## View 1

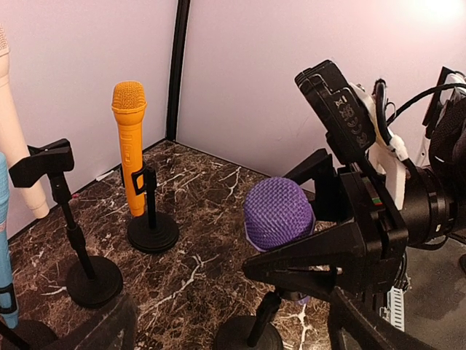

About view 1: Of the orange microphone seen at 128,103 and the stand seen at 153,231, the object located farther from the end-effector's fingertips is the stand.
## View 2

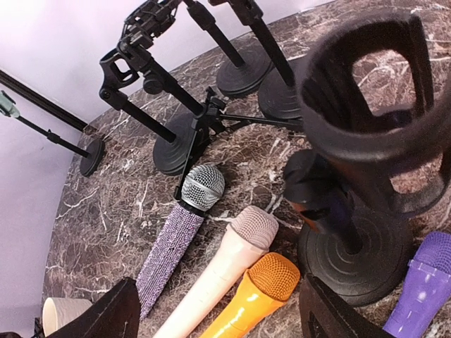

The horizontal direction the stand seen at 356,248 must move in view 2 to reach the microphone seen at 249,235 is left.
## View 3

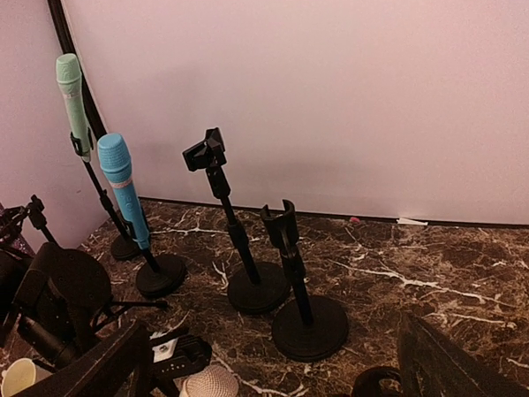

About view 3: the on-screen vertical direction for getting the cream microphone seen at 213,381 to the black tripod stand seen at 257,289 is up
